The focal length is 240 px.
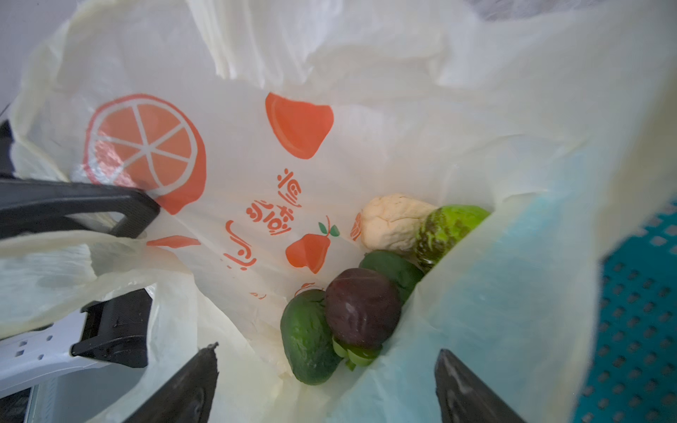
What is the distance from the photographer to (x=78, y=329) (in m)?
0.275

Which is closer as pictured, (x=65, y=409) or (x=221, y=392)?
(x=221, y=392)

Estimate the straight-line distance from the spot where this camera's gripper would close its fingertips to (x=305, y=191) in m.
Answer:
0.140

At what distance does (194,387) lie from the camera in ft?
0.236

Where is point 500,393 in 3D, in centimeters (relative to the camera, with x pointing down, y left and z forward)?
(7.7, -8.1, 11.2)

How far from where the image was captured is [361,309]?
17.6 centimetres

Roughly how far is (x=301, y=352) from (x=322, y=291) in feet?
0.173

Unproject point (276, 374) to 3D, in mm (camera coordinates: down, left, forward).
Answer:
(140, 52, 229)

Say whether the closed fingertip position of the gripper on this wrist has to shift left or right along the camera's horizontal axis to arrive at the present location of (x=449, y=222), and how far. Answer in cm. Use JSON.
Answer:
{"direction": "right", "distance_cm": 9.5}

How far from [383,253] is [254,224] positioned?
0.412 feet

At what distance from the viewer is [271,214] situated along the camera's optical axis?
0.206m

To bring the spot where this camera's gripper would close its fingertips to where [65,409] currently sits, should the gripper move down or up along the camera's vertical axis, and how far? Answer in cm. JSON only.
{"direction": "down", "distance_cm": 33.5}

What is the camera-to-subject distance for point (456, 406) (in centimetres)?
8.1

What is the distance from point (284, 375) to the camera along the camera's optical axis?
228mm

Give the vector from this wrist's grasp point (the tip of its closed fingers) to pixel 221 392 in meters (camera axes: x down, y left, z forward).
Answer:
(0.083, 0.091, 0.101)

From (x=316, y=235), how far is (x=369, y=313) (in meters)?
0.080

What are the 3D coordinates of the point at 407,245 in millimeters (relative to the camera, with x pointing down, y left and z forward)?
(24, -78, 239)

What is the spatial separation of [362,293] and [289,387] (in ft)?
0.374

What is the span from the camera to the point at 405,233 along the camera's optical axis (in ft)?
0.770

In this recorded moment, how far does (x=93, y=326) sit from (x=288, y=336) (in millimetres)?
255

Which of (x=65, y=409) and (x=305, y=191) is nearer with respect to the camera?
(x=305, y=191)

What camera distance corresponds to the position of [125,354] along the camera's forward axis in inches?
11.04

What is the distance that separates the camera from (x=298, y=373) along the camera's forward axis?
0.192 m

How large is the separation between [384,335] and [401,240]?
0.094 meters
